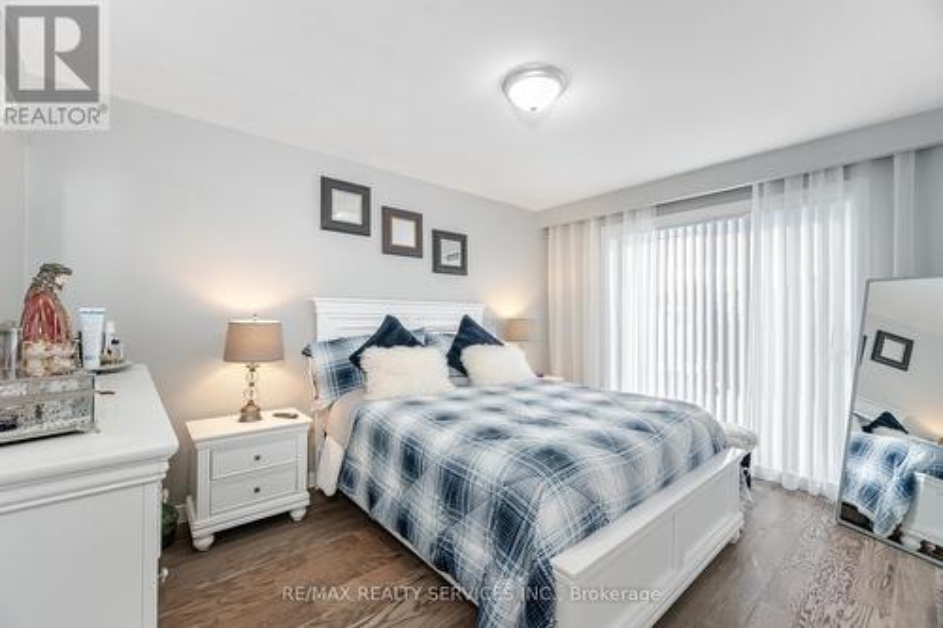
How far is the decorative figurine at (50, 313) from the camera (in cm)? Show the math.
Endpoints: (45, 263), (50, 375)
Actual span: about 27.2 cm
Apparent span = sqrt((50 - 45)^2 + (375 - 263)^2) = 112 px
Focal length: about 410 px
Distance from the camera = focal length * actual span / apparent span = 410 * 27.2 / 112 = 99.6 cm
